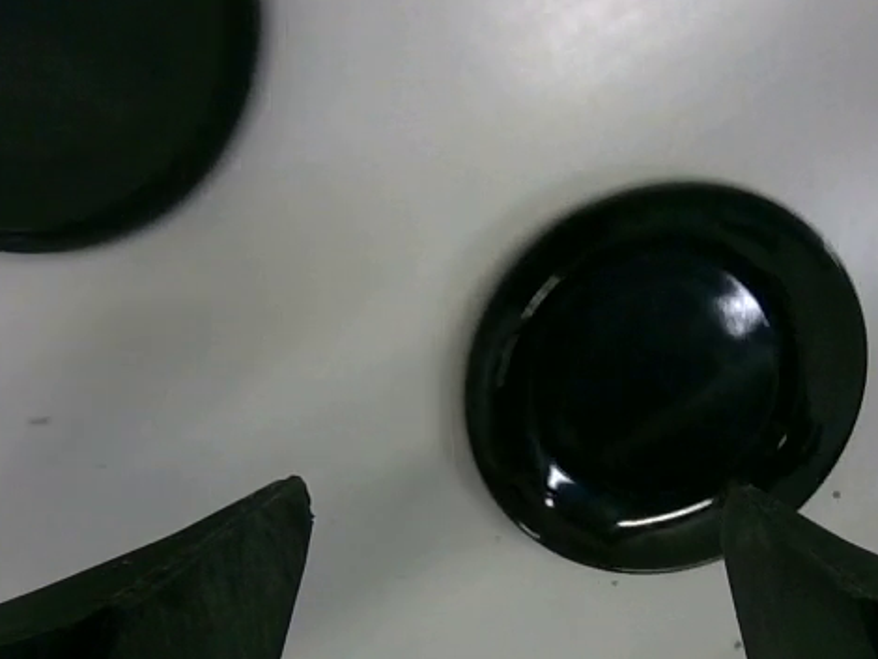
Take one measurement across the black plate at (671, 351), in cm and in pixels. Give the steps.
True size ≈ 14.7 cm
Opposite edges: (488, 484), (837, 264)
Size in the image = sqrt((837 - 488)^2 + (484 - 264)^2) = 413 px
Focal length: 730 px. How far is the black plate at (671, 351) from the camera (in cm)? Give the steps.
Depth = focal length * true size / size in the image = 730 * 14.7 / 413 = 26.0 cm
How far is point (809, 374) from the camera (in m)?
0.27
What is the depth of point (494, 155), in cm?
23.9
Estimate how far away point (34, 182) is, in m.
0.21
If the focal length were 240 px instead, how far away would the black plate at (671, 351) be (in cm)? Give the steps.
Depth = focal length * true size / size in the image = 240 * 14.7 / 413 = 8.5 cm
